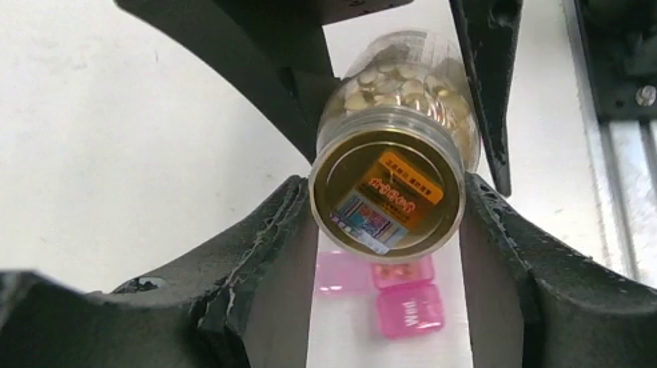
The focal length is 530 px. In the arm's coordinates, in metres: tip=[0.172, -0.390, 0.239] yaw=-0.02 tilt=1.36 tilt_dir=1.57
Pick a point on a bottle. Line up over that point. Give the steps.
Bottle: at (397, 146)
Where the gripper would land: (390, 188)
Gap right in the picture ~ 0.004 m
Gap up in the picture ~ 0.001 m
Picture right, in the arm's axes = (cos(yaw), sin(yaw)) = (cos(-0.02), sin(-0.02)) = (1.000, -0.020)
Picture up, in the arm's axes = (-sin(yaw), cos(yaw)) = (0.020, 1.000)
Move = gap right * picture right + gap up * picture up = 0.004 * (1.000, -0.020) + 0.001 * (0.020, 1.000) = (0.004, 0.001) m
Goal = tip + move = (0.172, -0.390) + (0.004, 0.001) = (0.176, -0.389) m
Length of the move = sqrt(0.004**2 + 0.001**2) = 0.004 m
Lined up already (within 0.02 m)? 0.004 < 0.02, so yes
